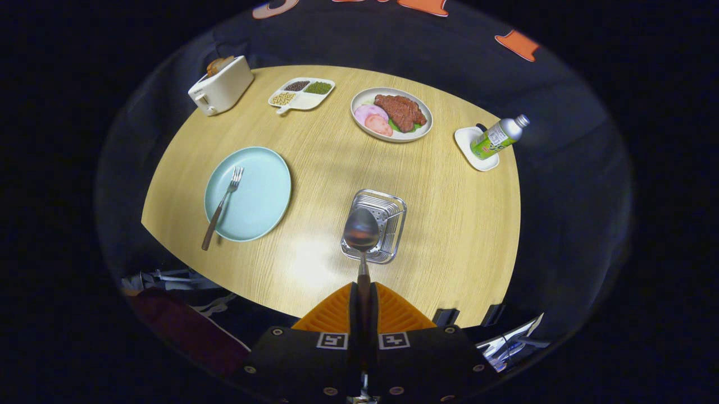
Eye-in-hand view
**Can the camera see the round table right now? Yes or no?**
yes

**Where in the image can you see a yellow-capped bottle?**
yellow-capped bottle not visible

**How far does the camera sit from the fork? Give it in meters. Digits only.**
0.264

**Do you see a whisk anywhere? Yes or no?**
no

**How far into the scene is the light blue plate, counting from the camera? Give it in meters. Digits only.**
0.317

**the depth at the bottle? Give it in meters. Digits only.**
0.276

